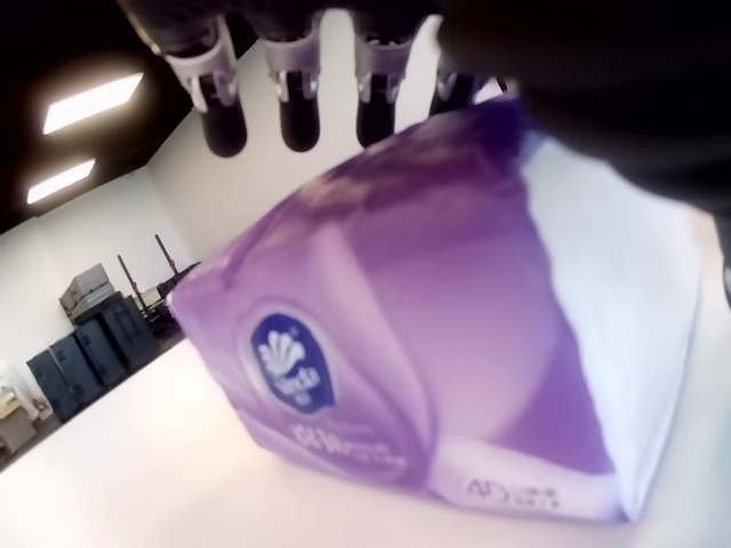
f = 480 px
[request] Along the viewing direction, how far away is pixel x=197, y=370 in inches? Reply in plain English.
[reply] It's roughly 13.4 inches from the lens.
